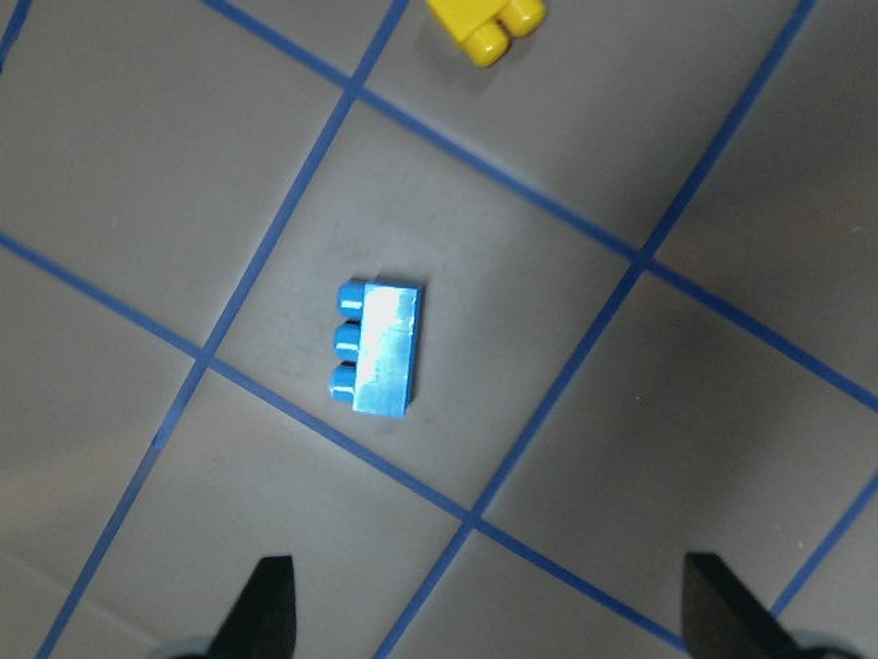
Tell me the sideways offset of the blue three-stud block at 377,350 relative to the end effector.
Answer:
Left by 6 cm.
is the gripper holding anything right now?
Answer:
no, there's nothing between its fingers.
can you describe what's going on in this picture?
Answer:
a blue toy block with three studs lies on a grey surface marked with a grid of blue lines. part of a yellow block shows at the top edge, and two dark, blurry gripper fingers poke in at the bottom corners.
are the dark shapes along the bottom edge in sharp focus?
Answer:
no, they're blurry.
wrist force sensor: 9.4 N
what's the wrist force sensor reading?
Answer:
it's reading 9.4 N.
